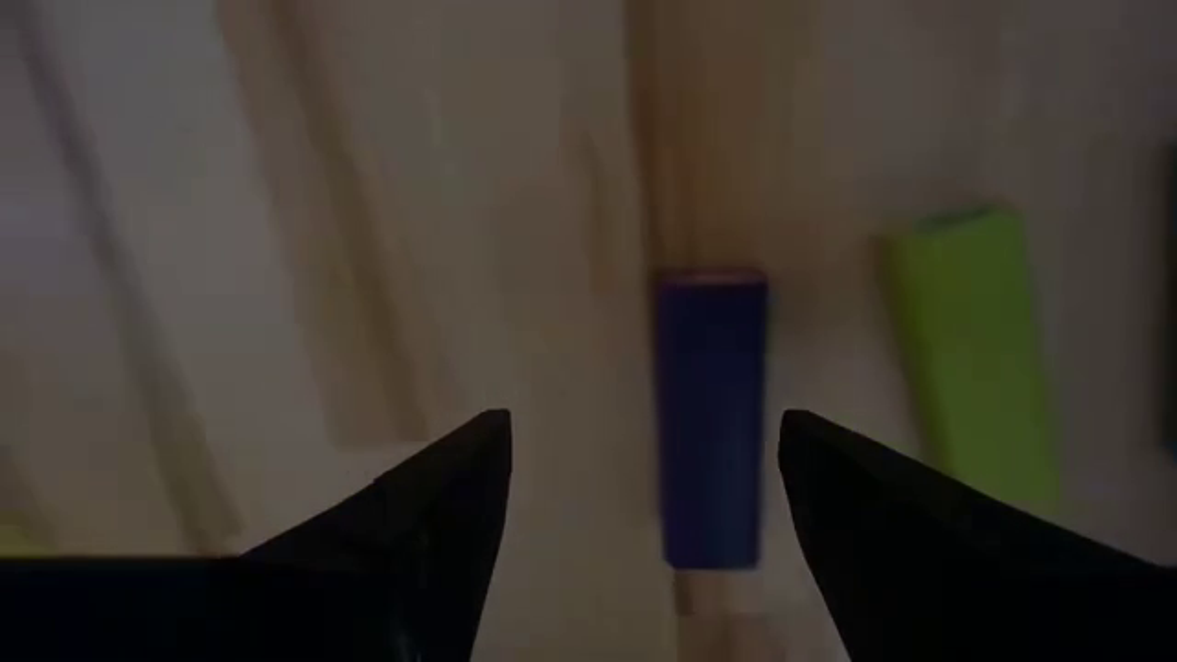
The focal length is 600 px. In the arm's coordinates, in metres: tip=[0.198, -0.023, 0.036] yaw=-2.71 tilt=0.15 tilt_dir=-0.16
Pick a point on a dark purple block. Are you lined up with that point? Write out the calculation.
Dark purple block: pixel (708, 414)
Going straight down, the gripper lands at: (653, 375)
Gap right in the picture ≈ 0.014 m
Gap up in the picture ≈ -0.009 m
Picture right, in the arm's axes = (cos(yaw), sin(yaw)) = (cos(-2.71), sin(-2.71)) = (-0.908, -0.418)
Picture up, in the arm's axes = (-sin(yaw), cos(yaw)) = (0.418, -0.908)
Move = gap right * picture right + gap up * picture up = 0.014 * (-0.908, -0.418) + (-0.009) * (0.418, -0.908) = (-0.016, 0.002) m
Target = tip + move = (0.198, -0.023) + (-0.016, 0.002) = (0.182, -0.021) m
Distance to move = sqrt((-0.016)^2 + 0.002^2) = 0.016 m
Lined up (within 0.02 m)? 0.016 < 0.02, so yes
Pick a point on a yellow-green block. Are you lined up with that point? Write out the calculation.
Yellow-green block: pixel (971, 359)
Going straight down, the gripper lands at: (653, 375)
Gap right in the picture ≈ 0.069 m
Gap up in the picture ≈ 0.008 m
Picture right, in the arm's axes = (cos(yaw), sin(yaw)) = (cos(-2.71), sin(-2.71)) = (-0.908, -0.418)
Picture up, in the arm's axes = (-sin(yaw), cos(yaw)) = (0.418, -0.908)
Move = gap right * picture right + gap up * picture up = 0.069 * (-0.908, -0.418) + 0.008 * (0.418, -0.908) = (-0.059, -0.036) m
Target = tip + move = (0.198, -0.023) + (-0.059, -0.036) = (0.139, -0.059) m
Distance to move = sqrt((-0.059)^2 + (-0.036)^2) = 0.069 m
Lined up (within 0.02 m)? 0.069 >= 0.02, so no
